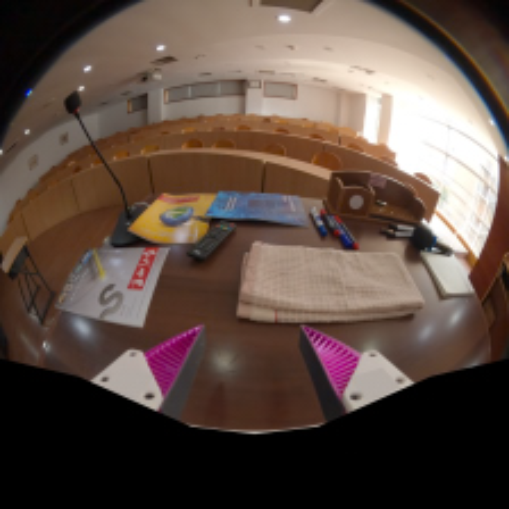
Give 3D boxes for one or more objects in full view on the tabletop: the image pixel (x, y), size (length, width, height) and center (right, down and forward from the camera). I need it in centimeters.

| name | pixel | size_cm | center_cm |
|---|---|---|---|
| beige folded towel | [278, 282] | [37.5, 18.0, 2.7] | [16.6, 4.8, 35.9] |

